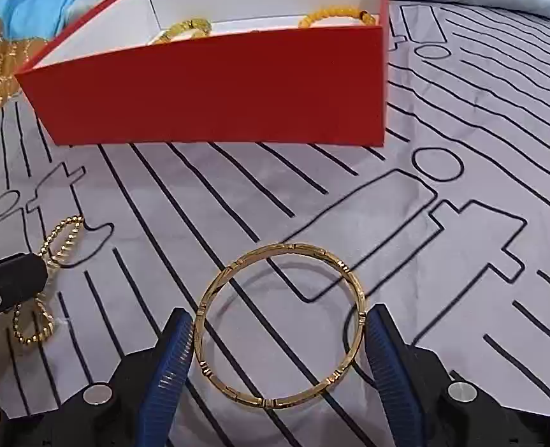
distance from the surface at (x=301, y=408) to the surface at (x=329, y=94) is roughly 13 cm
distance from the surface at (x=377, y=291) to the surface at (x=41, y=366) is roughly 15 cm
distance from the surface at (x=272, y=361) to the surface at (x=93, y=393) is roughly 7 cm
